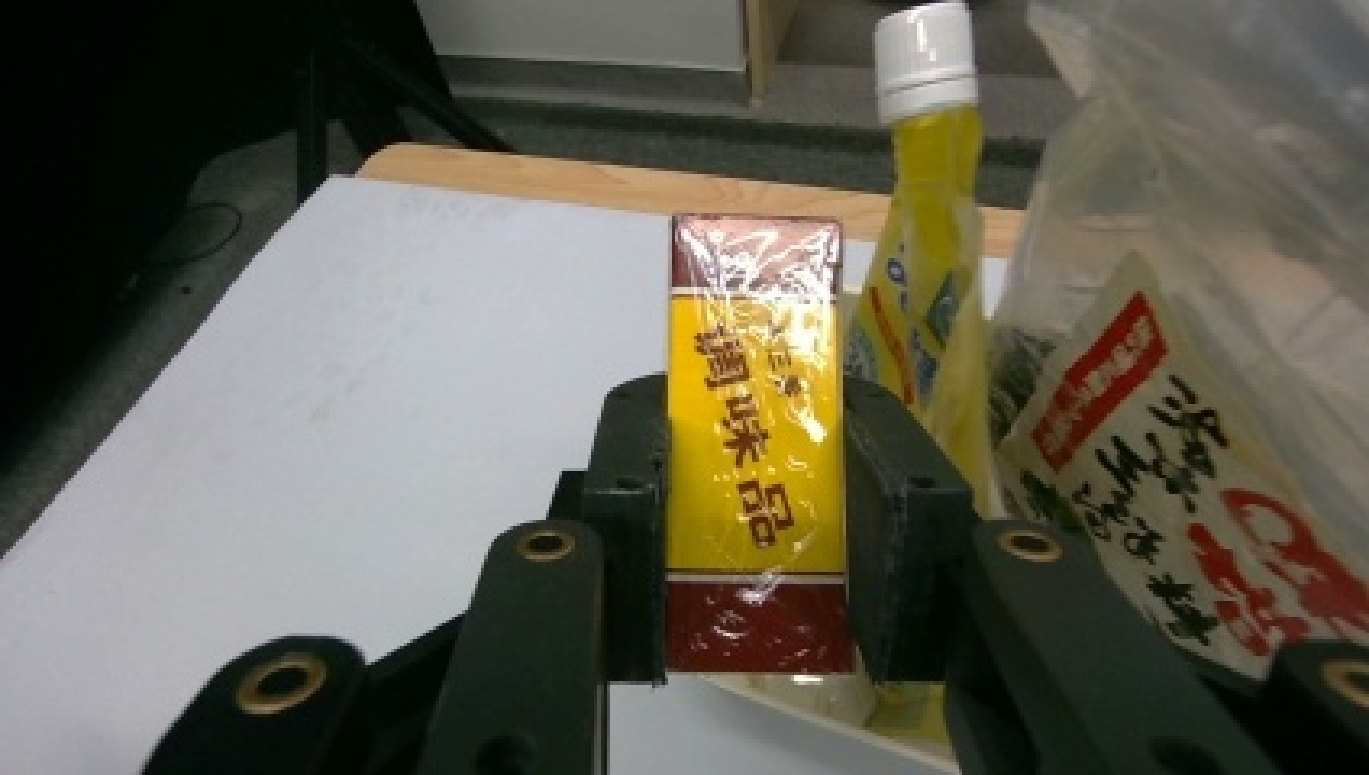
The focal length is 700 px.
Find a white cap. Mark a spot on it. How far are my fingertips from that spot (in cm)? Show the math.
Where the fingertips would meet: at (737, 440), depth ≈ 11.2 cm
White cap: at (925, 40), depth ≈ 14.6 cm
Forward = object depth - fingertip depth = 14.6 - 11.2 = 3.4 cm
Right of the fingertips ≈ 4.2 cm
Down from the fingertips ≈ -8.1 cm
Total distance = √(forward² + right² + down²) = √(3.4² + 4.2² + (-8.1)²) = 9.7 cm
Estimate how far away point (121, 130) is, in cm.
119.9
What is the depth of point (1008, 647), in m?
0.060
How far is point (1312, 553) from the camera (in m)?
0.113
